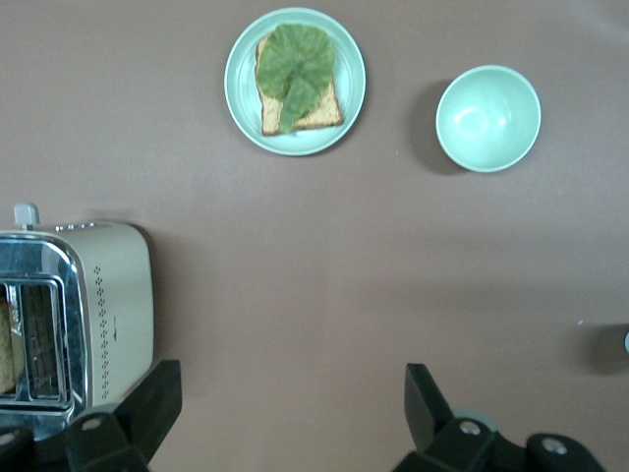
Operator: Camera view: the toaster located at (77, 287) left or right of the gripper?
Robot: left
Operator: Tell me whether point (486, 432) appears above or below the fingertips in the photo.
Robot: below
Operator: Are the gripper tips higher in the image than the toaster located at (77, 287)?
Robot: no
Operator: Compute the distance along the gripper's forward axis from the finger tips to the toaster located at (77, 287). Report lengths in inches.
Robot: 10.0in
